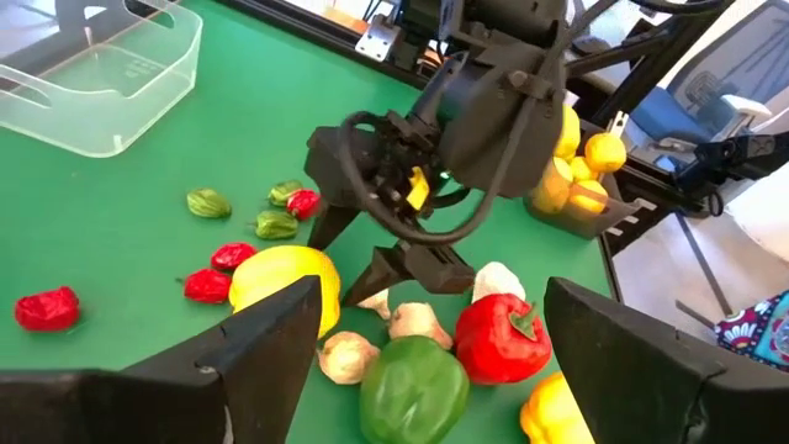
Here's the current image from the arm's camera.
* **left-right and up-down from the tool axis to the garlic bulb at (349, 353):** left: 5 centimeters / down: 15 centimeters
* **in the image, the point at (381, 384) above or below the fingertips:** below
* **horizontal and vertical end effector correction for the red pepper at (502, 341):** right: 7 centimeters / down: 14 centimeters
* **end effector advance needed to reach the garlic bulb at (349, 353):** 17 centimeters
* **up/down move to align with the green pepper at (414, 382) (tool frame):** down: 14 centimeters
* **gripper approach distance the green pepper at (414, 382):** 13 centimeters
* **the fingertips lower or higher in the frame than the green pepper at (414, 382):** higher
